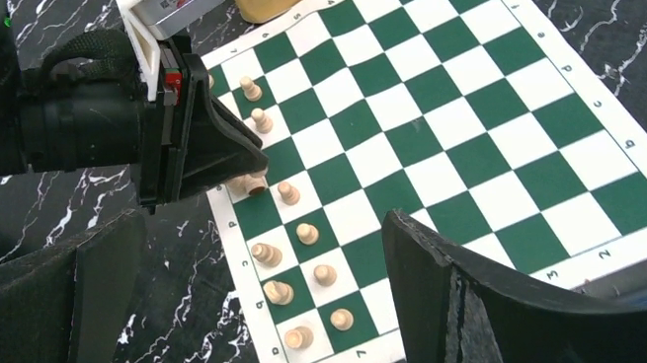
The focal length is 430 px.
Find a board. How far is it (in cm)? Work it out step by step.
Position in the image: (449, 120)
Opposite edges: (219, 228), (594, 75)
Span in pixels = sqrt((594 - 219)^2 + (228 - 75)^2) = 405 px
Real span ≈ 33.3 cm
Depth = focal length * real span / span in pixels = 430 * 33.3 / 405 = 35.4 cm
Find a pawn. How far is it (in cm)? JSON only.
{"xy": [252, 89], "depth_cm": 40.7}
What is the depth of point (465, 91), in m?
0.361
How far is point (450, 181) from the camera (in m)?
0.340
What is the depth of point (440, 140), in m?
0.353
